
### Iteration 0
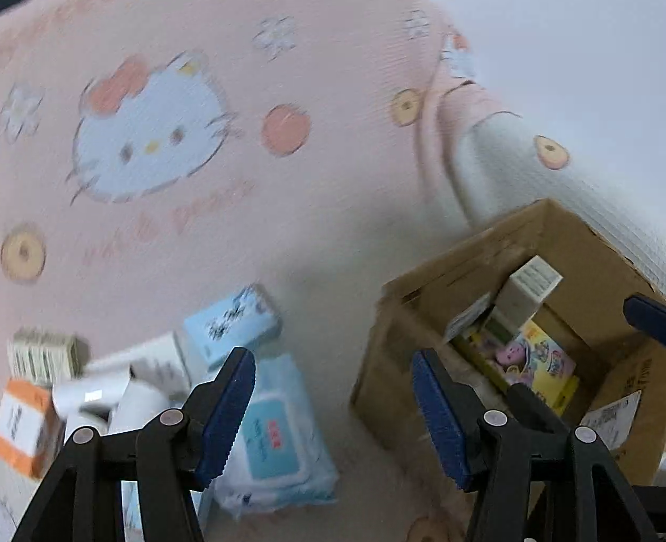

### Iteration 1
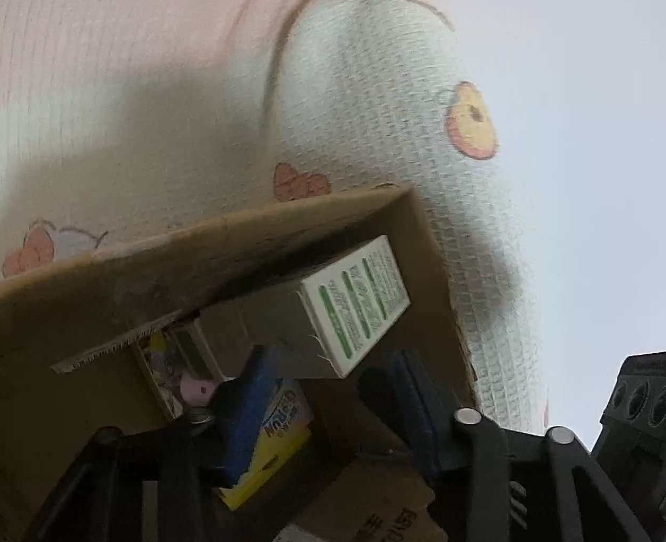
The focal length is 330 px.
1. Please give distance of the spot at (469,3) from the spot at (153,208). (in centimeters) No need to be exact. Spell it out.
Thirty-eight centimetres.
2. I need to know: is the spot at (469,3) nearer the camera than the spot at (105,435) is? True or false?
False.
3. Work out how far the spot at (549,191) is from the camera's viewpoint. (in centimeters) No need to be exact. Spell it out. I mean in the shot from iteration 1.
Twenty-seven centimetres.
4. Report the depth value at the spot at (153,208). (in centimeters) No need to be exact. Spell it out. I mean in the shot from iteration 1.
Twenty-six centimetres.
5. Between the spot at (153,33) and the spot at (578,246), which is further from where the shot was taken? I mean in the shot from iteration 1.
The spot at (578,246).
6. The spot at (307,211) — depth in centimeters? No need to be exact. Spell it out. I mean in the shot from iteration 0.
Forty-five centimetres.
